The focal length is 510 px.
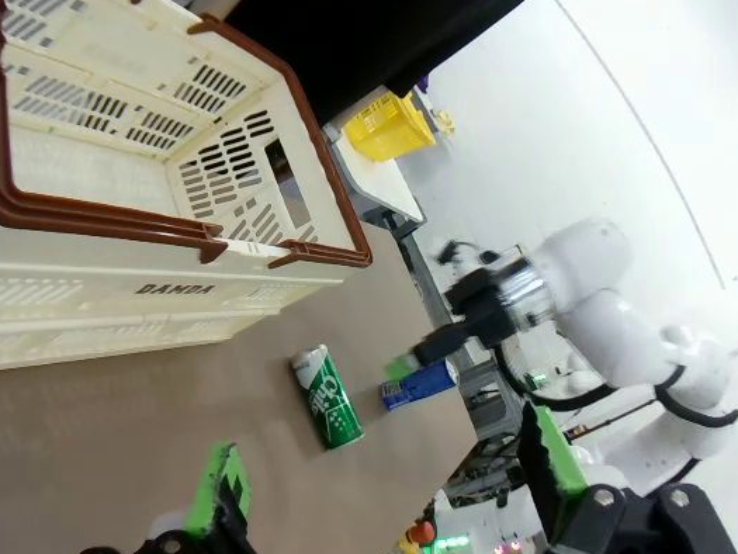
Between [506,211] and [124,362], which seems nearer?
[124,362]

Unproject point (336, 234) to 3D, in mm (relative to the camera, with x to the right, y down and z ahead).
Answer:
(-32, -43, 504)

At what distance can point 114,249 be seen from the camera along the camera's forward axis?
0.232 meters

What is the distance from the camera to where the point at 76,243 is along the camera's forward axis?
0.209 meters

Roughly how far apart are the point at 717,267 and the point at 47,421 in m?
4.814

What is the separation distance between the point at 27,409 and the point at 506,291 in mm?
511

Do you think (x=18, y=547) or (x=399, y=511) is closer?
(x=18, y=547)

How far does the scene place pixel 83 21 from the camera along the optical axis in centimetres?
33.7

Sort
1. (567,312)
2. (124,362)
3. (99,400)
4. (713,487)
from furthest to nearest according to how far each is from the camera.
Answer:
1. (713,487)
2. (567,312)
3. (124,362)
4. (99,400)

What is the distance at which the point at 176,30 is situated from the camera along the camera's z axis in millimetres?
401

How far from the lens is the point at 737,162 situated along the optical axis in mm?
3673

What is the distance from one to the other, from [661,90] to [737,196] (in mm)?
1169

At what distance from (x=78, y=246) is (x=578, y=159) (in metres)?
4.673

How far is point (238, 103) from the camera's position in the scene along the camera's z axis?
55.7 cm

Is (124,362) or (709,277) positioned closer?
(124,362)

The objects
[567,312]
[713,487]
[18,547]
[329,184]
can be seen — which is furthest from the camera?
[713,487]

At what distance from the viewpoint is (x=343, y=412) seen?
63.5 centimetres

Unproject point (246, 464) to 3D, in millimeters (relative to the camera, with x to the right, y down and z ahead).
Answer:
(-127, 195, 496)

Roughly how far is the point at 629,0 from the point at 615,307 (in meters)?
4.856

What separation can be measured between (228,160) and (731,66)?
5021mm

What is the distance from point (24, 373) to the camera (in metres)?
0.322

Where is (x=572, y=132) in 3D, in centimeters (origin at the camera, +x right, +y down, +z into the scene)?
(185.7, -133.1, 428.9)

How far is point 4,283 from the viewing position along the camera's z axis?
20.4 centimetres
